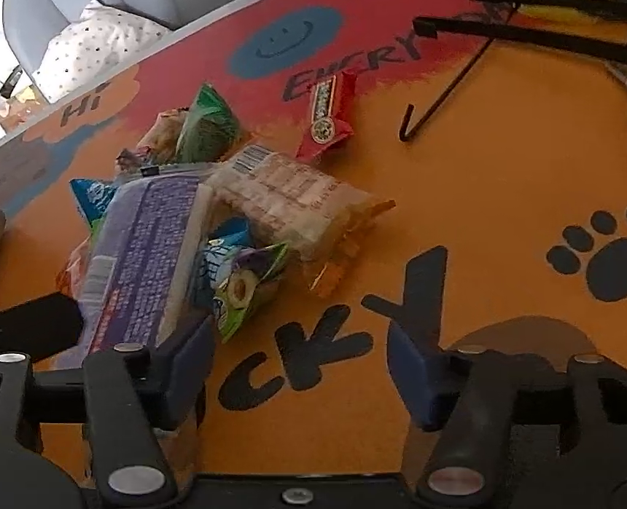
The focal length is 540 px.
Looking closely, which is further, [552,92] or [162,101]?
[162,101]

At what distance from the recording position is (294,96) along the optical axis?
0.329 metres

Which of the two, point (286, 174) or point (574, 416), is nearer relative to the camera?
point (574, 416)

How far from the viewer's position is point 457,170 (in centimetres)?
23.9

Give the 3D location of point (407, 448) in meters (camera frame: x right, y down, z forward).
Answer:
(0.032, 0.066, 0.174)

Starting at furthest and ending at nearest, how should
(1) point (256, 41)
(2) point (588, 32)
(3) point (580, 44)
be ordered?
(1) point (256, 41) → (2) point (588, 32) → (3) point (580, 44)

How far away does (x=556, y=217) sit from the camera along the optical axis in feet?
0.665

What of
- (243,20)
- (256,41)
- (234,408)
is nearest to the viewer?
(234,408)

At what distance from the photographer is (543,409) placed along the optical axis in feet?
0.276

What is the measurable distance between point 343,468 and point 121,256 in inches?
4.79

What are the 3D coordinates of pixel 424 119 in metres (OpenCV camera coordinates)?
(0.056, -0.067, 0.264)

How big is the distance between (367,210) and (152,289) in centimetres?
9.4

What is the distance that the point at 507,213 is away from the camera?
0.214 m

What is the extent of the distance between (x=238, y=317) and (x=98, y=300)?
56mm

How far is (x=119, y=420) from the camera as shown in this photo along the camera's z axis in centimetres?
7.2

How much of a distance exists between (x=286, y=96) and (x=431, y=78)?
9.6 centimetres

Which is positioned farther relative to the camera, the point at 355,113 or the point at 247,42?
the point at 247,42

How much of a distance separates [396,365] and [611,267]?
0.114 m

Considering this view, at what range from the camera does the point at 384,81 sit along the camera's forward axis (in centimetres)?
30.2

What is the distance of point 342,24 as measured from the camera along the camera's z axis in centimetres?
36.6

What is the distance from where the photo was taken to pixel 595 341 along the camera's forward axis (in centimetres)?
16.7

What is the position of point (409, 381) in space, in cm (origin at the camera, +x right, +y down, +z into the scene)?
(1.9, 2.6, 10.6)

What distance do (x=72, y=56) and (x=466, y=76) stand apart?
83.8 cm
